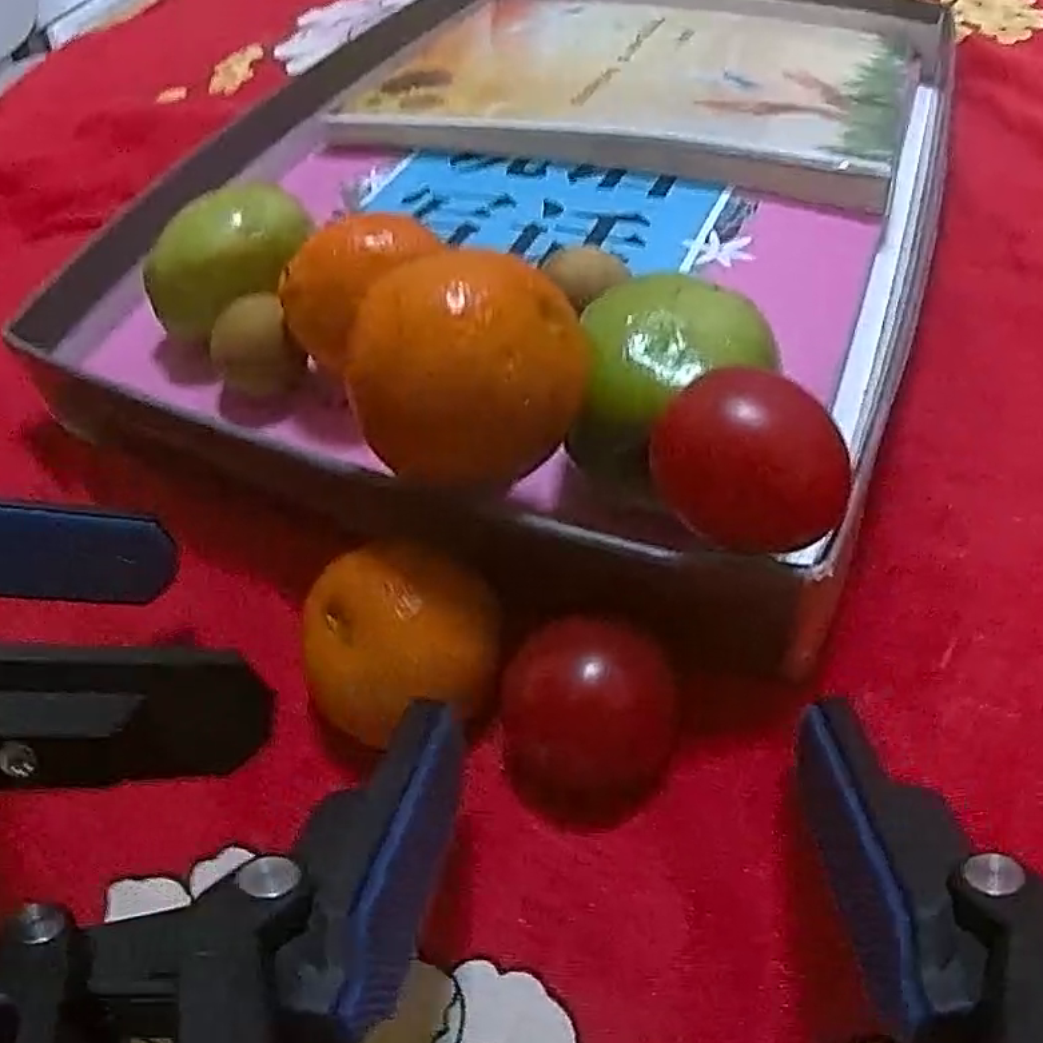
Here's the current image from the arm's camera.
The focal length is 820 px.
The width of the red tomato is 31 millimeters.
The range from the camera to the green apple is 143 millimeters.
From the green apple at (671, 358) to the red tomato at (590, 707) it is 61 millimeters.
Along the camera's viewing axis, the grey tray is 134 millimeters out.
